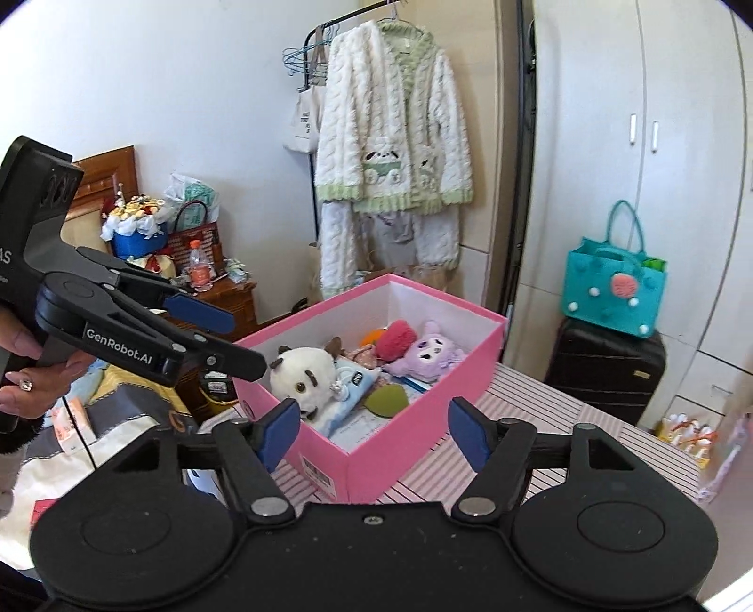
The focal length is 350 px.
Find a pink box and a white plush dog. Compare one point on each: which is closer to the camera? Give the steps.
Pink box: pixel (405, 452), depth ≈ 33.1 cm
White plush dog: pixel (304, 379), depth ≈ 36.8 cm
Depths: 33.1 < 36.8
Closer to the camera: pink box
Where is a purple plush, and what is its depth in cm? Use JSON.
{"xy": [426, 356], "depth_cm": 46.2}
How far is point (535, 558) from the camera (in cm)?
3.9
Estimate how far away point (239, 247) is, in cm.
144.3
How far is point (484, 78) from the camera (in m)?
0.984
